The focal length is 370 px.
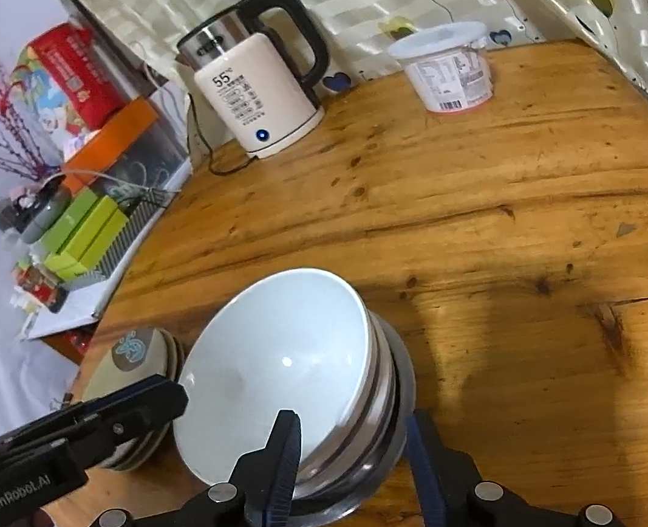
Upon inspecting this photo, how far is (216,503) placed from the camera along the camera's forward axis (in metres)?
0.067

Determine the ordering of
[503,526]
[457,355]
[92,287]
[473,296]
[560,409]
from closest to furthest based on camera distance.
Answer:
[503,526] < [560,409] < [457,355] < [473,296] < [92,287]

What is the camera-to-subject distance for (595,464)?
119 mm

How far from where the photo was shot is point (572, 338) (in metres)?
0.167

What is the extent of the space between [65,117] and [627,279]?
0.983 metres

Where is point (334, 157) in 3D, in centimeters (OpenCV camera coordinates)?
(1.2, -13.0, 44.4)

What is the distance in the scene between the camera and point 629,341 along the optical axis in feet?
0.480

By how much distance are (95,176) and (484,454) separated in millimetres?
857

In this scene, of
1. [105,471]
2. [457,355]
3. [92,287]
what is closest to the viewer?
[457,355]

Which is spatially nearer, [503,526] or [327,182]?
[503,526]

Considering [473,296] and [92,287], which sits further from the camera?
[92,287]

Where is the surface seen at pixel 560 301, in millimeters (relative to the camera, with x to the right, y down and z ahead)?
(137, 17, 185)

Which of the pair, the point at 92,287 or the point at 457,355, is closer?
the point at 457,355

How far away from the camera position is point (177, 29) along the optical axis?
583mm

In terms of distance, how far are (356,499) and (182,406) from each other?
91mm

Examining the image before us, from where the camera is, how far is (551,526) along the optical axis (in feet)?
0.179

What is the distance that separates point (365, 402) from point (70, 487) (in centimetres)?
11.9

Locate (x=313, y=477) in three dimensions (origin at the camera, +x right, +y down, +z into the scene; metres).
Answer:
(-0.005, 0.083, 0.129)

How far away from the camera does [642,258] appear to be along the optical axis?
17.0 cm

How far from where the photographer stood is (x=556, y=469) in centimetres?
12.9

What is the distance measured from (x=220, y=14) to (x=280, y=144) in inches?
8.99

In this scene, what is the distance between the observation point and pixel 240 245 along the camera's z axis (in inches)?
16.24

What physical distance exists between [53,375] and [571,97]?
59.92 inches
